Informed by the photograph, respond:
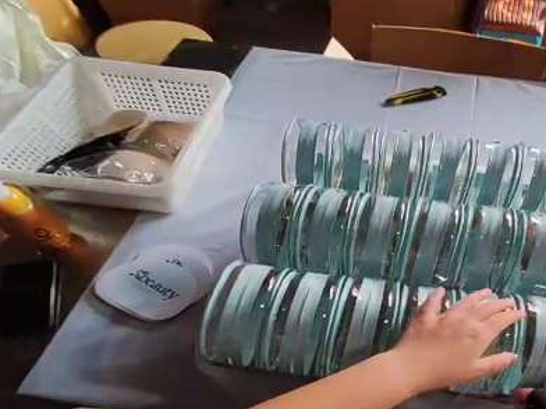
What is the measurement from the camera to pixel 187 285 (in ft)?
2.554

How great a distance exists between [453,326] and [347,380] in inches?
4.79

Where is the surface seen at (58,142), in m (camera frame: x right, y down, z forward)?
(-0.374, -0.127, 1.054)

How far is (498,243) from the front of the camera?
1.640 feet

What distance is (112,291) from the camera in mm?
806

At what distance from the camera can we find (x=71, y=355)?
0.701m

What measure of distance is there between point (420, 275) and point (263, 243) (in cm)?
19.9

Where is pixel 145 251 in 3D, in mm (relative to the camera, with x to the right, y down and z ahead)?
(-215, 116, 875)

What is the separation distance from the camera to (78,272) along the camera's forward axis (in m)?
0.869

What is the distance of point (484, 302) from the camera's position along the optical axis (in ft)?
1.334

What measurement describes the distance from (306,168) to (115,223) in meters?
0.489

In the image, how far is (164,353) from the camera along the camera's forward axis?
717mm

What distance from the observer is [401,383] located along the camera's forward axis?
32.5 cm

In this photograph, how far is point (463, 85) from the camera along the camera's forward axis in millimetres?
1166

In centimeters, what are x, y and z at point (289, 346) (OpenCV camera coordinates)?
(1.0, 19.0, 44.2)
